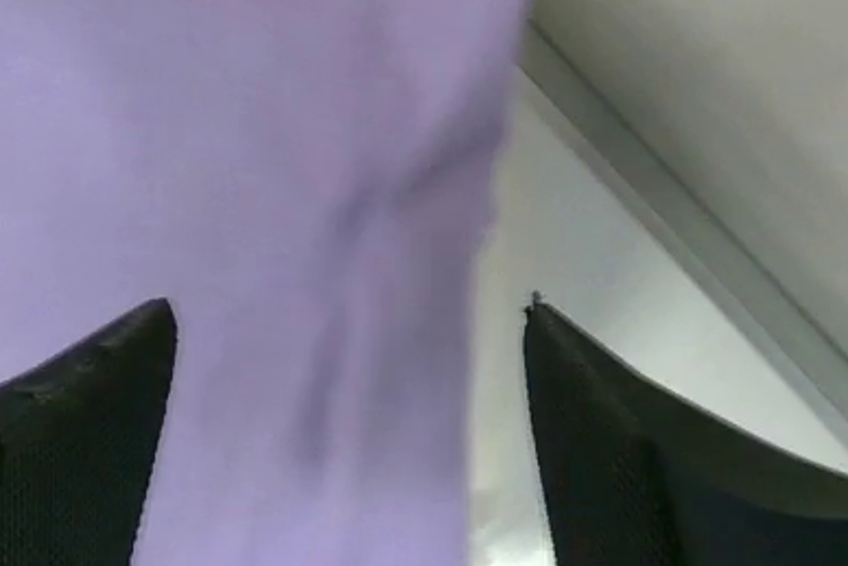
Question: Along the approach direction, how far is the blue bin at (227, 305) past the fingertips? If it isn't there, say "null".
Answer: null

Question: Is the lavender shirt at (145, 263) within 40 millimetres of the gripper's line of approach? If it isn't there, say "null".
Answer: no

